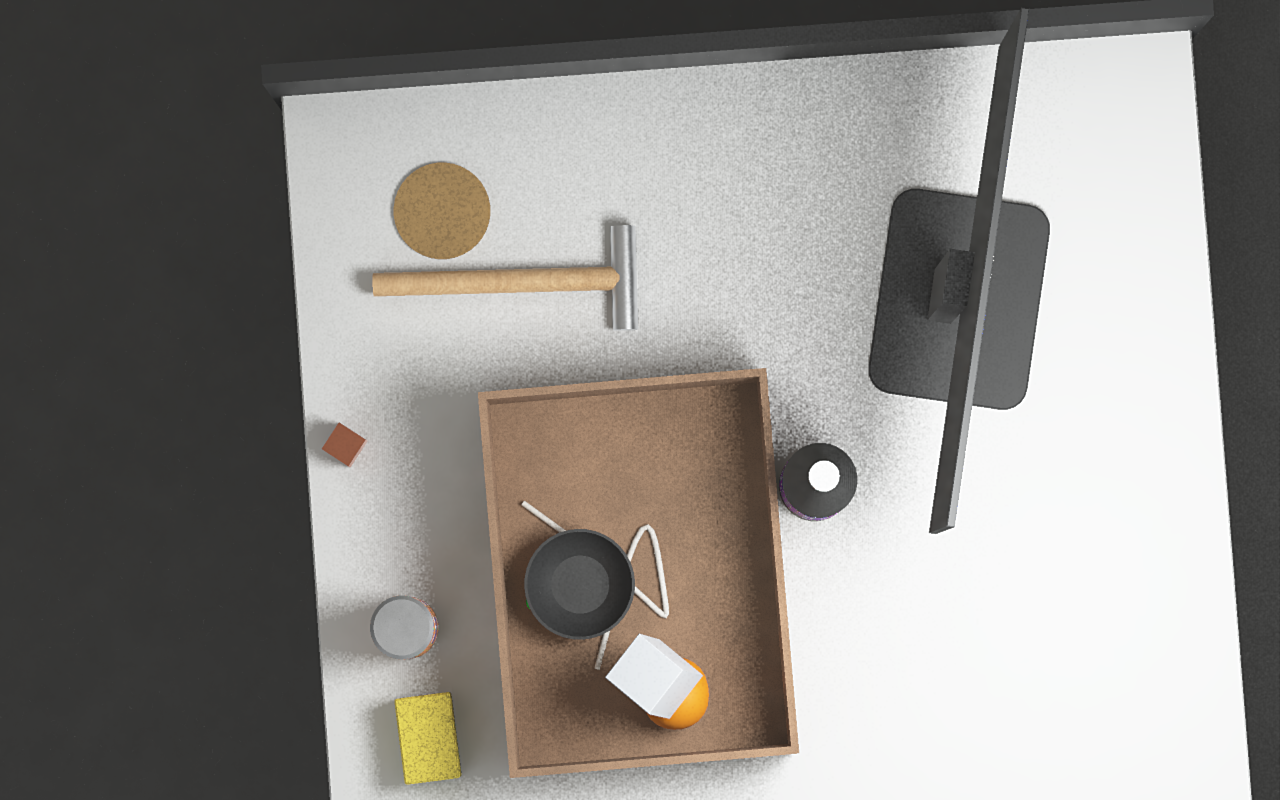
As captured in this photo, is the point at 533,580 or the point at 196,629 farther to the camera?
the point at 196,629

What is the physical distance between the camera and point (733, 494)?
510.7cm

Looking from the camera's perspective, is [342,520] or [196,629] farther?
[196,629]

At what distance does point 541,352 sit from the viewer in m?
5.118

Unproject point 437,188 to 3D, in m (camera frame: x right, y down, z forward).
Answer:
(-0.215, -0.225, 5.123)

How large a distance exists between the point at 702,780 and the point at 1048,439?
1.687 feet

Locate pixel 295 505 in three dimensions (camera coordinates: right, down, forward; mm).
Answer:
(-415, 127, 5805)

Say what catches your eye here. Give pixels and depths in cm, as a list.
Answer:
- cube (344, 444): 508.0 cm
- bottle (818, 482): 480.9 cm

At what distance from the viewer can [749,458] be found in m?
5.108

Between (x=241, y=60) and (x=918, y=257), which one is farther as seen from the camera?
(x=241, y=60)

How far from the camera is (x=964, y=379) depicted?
4.716 metres

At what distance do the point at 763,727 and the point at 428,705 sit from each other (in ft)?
1.165

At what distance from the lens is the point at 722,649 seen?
5.098 metres

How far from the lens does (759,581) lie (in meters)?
5.102

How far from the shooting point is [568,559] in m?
5.097

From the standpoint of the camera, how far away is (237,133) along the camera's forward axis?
19.118 feet

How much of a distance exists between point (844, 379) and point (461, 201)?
0.448m

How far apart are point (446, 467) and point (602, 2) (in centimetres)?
92.2
